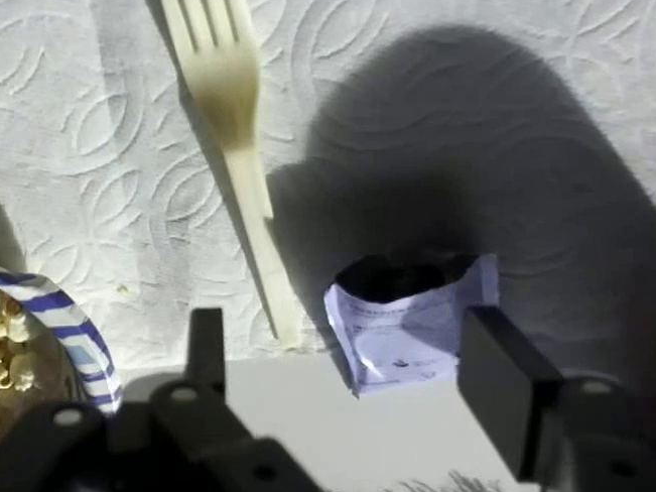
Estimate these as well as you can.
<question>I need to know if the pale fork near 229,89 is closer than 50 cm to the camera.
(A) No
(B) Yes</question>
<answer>B</answer>
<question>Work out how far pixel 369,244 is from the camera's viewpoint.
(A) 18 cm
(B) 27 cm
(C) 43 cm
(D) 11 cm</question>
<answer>B</answer>
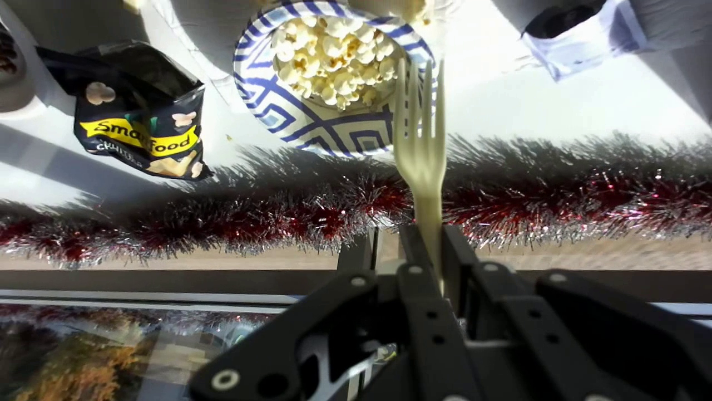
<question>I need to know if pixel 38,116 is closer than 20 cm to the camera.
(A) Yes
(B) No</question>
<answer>B</answer>
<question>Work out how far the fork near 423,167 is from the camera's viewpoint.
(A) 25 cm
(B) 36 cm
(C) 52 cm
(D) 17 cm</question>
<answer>D</answer>
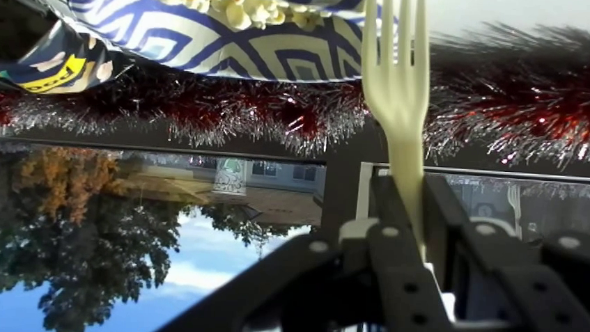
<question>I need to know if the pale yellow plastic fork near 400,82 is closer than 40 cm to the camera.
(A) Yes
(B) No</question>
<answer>A</answer>
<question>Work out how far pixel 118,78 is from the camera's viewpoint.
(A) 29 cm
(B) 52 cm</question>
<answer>B</answer>
